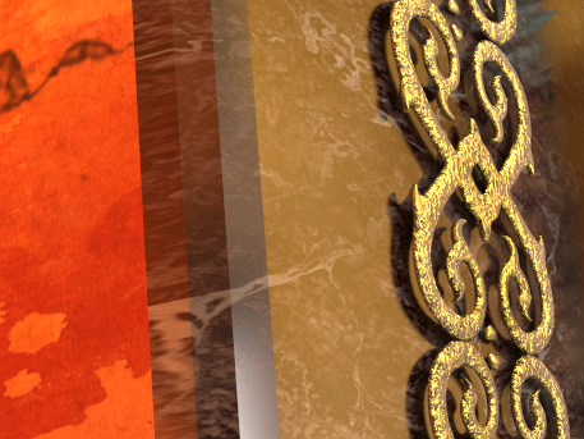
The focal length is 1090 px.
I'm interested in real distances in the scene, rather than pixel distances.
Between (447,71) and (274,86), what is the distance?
276 millimetres

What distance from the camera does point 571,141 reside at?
1.31m

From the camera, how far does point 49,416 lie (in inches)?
33.9

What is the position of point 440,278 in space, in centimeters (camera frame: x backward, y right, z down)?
(-101, 13, 5)

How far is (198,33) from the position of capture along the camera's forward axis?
0.87 m

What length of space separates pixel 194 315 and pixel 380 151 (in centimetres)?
26

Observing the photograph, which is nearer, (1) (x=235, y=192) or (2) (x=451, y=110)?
(1) (x=235, y=192)

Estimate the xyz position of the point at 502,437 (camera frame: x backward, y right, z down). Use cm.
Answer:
(-101, 19, 20)

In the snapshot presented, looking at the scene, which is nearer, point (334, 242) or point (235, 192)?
point (235, 192)

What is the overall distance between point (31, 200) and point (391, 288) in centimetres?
27

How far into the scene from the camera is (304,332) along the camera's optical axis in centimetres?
84

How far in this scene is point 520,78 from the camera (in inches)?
49.1

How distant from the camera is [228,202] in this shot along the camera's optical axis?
2.73ft

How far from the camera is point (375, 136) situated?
987 millimetres

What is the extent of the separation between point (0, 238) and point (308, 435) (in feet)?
0.94

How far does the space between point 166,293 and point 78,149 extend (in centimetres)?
15

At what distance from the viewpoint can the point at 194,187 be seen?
32.8 inches

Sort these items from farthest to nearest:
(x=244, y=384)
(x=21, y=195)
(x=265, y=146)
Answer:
(x=21, y=195) > (x=265, y=146) > (x=244, y=384)

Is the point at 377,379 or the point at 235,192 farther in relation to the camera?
the point at 377,379

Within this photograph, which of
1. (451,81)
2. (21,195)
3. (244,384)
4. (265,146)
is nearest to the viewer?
(244,384)

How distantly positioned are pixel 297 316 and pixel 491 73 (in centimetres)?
46

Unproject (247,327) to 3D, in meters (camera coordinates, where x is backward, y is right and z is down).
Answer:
(-0.81, -0.03, 0.08)

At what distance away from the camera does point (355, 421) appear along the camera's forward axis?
2.82 ft
